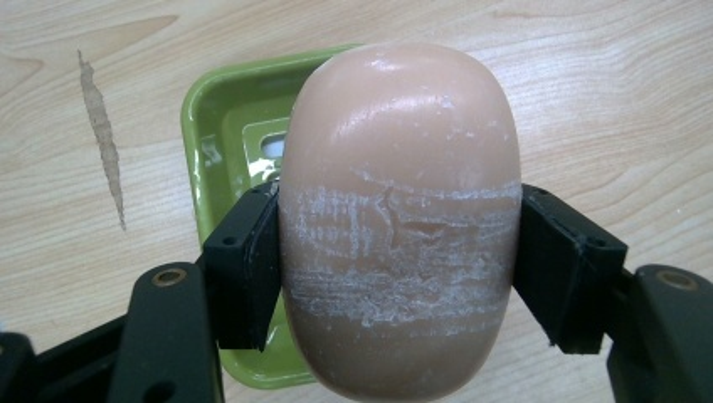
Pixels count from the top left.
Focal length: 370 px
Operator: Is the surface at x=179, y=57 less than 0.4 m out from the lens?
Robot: Yes.
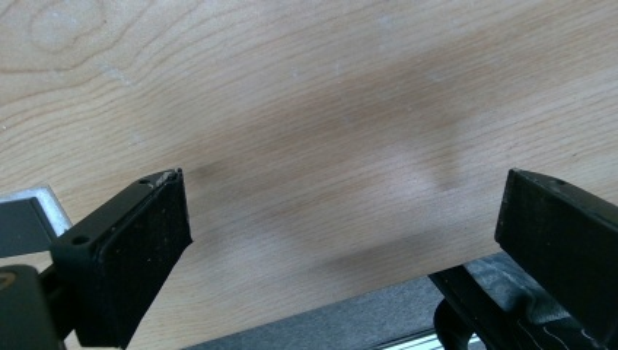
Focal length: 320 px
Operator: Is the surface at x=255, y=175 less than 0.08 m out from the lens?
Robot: No.
